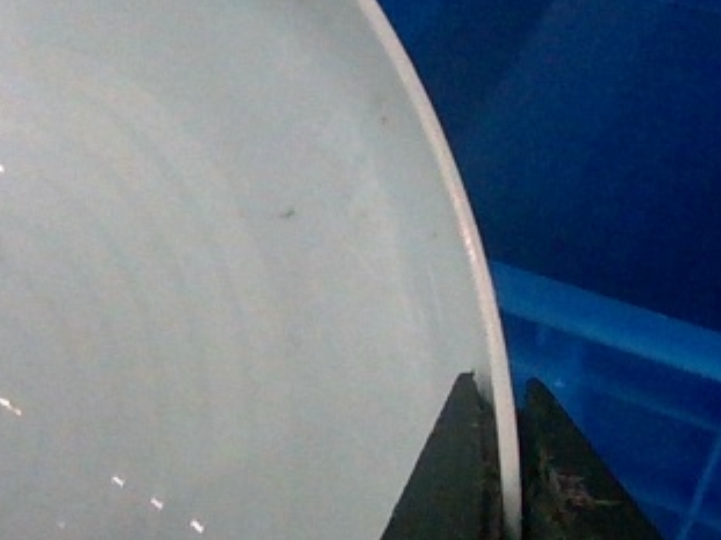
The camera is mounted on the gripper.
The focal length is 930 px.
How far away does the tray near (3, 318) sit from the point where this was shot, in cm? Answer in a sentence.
The distance from the camera to the tray near (3, 318) is 13.6cm.
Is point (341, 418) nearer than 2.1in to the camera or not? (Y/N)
N
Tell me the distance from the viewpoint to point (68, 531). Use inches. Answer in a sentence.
The distance from the camera to point (68, 531) is 5.1in.
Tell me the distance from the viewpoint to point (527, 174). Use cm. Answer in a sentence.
From the viewpoint of this photo, point (527, 174) is 52.5cm away.
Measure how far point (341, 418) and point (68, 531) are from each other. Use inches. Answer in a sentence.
The distance from point (341, 418) to point (68, 531) is 1.8in.
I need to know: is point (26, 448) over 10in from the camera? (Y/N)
N
